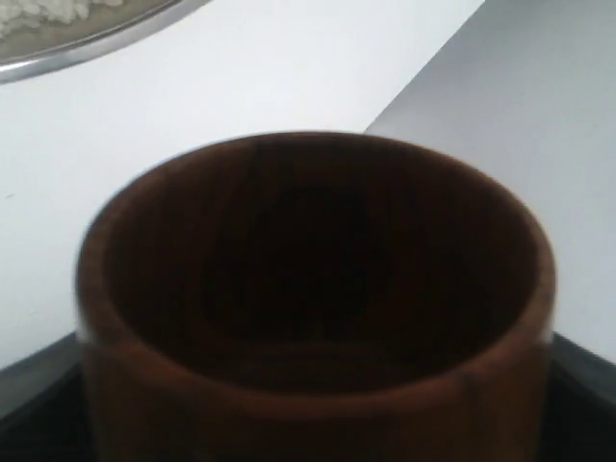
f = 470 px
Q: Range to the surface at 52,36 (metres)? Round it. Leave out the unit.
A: 0.13
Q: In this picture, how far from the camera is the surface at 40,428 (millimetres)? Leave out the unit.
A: 71
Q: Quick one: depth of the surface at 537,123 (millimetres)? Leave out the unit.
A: 389
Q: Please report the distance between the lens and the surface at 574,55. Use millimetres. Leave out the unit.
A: 366
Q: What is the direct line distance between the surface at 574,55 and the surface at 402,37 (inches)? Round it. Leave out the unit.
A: 5
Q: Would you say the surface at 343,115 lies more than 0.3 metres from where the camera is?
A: yes
